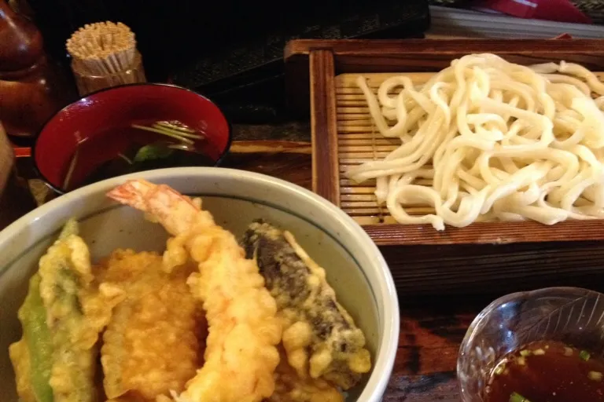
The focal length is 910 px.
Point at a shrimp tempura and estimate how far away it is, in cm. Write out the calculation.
Location: (219, 298)
Edges: (166, 185), (257, 400)
Span in pixels = √((257 − 166)² + (400 − 185)²) = 233 px
Physical span ≈ 9.6 cm
Depth = focal length × physical span / span in pixels = 910 × 9.6 / 233 = 37.5 cm
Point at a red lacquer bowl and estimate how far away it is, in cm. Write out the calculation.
Location: (123, 116)
Edges: (34, 141), (217, 107)
Span in pixels = √((217 − 34)² + (141 − 107)²) = 186 px
Physical span ≈ 10.1 cm
Depth = focal length × physical span / span in pixels = 910 × 10.1 / 186 = 49.4 cm
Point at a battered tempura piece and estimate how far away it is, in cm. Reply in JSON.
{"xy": [64, 378], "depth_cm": 35.5}
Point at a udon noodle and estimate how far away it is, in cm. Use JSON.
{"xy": [509, 144], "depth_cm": 53.1}
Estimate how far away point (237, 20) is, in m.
0.63
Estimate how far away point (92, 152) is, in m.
0.49
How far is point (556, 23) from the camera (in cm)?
68.4
